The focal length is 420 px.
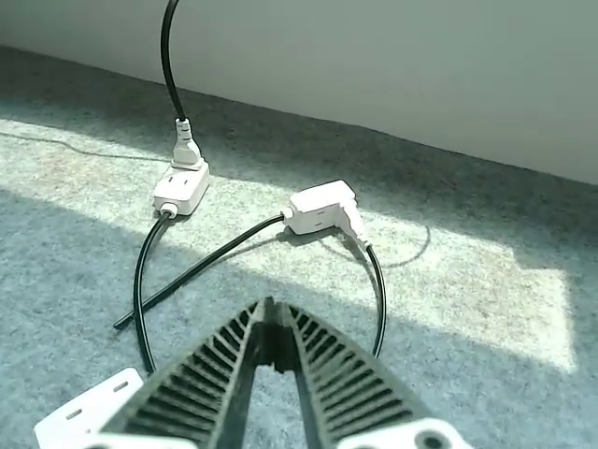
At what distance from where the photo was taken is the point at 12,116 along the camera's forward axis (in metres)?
0.347

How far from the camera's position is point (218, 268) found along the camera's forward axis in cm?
26.3

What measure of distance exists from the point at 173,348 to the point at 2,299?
0.337 ft

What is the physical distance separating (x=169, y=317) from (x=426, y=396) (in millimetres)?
145

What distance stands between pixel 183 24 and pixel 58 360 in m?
0.328

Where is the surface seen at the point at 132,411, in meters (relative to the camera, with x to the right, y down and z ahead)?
(-0.032, 0.033, 0.076)

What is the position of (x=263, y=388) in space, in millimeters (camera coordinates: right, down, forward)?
(-23, 83, 216)

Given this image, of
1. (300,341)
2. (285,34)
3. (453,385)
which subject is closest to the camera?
(300,341)

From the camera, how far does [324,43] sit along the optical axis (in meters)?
0.379

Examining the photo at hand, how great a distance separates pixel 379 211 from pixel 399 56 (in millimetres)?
150

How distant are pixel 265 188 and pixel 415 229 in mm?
113

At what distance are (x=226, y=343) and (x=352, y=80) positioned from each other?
0.348 m

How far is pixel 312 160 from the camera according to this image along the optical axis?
1.119ft

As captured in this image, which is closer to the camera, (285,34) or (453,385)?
(453,385)

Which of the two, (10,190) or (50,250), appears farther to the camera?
(10,190)

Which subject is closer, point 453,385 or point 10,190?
point 453,385

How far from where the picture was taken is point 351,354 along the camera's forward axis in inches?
3.65

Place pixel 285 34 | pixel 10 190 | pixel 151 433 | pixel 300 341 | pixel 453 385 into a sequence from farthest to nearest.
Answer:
1. pixel 285 34
2. pixel 10 190
3. pixel 453 385
4. pixel 300 341
5. pixel 151 433

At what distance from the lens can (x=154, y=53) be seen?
0.428m

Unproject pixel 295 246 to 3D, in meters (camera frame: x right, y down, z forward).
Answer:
(-0.009, 0.014, 0.280)

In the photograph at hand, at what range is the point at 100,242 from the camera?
268 mm

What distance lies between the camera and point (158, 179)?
311 millimetres

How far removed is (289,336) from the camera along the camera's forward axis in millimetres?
104
